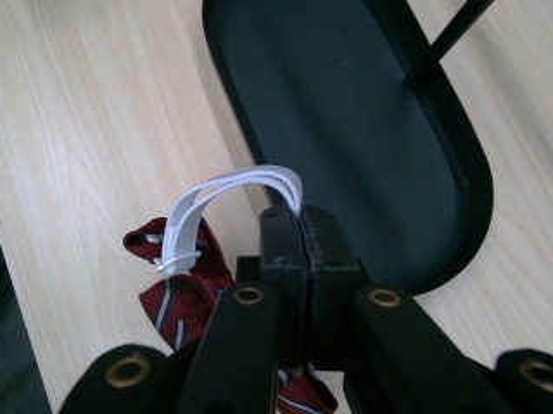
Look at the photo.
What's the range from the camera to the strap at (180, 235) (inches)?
6.4 inches
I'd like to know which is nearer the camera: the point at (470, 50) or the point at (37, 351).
the point at (37, 351)
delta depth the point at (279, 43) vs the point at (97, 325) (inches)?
1.8 inches
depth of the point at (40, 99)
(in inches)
11.2 inches
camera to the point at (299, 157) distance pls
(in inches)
11.4 inches
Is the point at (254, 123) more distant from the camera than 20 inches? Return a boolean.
false
